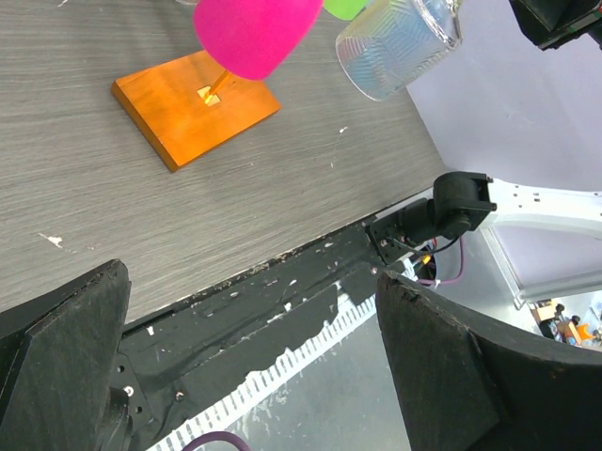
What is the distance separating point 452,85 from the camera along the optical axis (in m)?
0.89

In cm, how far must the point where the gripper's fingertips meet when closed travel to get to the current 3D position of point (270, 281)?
36.1

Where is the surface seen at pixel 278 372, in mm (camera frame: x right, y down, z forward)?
(-27, 170, 469)

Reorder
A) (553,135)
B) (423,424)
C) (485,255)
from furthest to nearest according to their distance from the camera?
(485,255) > (553,135) > (423,424)

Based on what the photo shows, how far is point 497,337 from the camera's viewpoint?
8.5 centimetres

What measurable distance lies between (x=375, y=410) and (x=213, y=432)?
0.782ft

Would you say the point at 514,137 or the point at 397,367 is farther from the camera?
the point at 514,137

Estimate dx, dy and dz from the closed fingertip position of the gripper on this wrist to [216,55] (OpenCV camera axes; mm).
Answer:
(-49, -153, 168)

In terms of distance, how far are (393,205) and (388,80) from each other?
0.42 metres

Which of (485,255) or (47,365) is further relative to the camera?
(485,255)

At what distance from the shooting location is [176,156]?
0.46 meters

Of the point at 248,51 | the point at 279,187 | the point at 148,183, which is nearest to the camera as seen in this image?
the point at 248,51

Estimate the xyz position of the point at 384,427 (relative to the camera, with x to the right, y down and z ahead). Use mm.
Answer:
(107, 265, 540)

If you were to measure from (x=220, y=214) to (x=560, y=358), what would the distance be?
17.58 inches

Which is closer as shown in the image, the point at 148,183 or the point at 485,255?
the point at 148,183

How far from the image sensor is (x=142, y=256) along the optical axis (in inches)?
16.16

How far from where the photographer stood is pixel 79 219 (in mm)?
382

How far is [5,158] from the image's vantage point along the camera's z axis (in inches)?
13.98

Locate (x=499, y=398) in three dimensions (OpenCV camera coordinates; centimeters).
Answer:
(3.5, 3.1, 7.5)

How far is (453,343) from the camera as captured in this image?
92 millimetres

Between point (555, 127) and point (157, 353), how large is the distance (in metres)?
0.80

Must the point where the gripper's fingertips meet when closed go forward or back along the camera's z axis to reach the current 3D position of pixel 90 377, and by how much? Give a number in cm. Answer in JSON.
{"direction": "back", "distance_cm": 3.8}

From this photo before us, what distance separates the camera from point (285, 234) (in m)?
0.55

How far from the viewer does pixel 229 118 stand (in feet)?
1.72

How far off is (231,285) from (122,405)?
0.763 feet

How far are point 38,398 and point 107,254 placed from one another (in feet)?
1.10

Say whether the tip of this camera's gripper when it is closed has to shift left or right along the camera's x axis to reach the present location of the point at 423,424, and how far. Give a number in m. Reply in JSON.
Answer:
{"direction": "right", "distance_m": 0.049}
